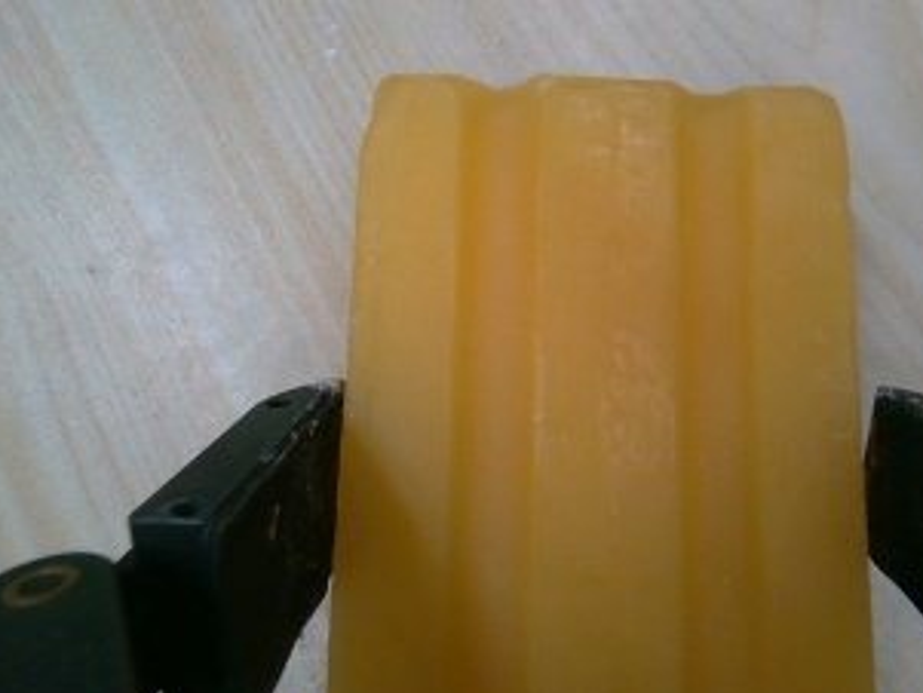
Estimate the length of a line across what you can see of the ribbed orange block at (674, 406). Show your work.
Real size ≈ 6.1 cm
Endpoints: (348, 406), (857, 406)
Apparent size = 857 − 348 = 509 px
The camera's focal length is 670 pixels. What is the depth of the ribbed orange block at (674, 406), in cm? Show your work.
Depth = focal length × real size ÷ apparent size = 670 × 6.1 ÷ 509 = 8.0 cm
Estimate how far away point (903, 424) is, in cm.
8.2
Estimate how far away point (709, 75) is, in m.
0.132
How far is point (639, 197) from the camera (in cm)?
9.8
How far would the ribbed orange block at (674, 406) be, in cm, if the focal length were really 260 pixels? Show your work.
Depth = focal length × real size ÷ apparent size = 260 × 6.1 ÷ 509 = 3.1 cm
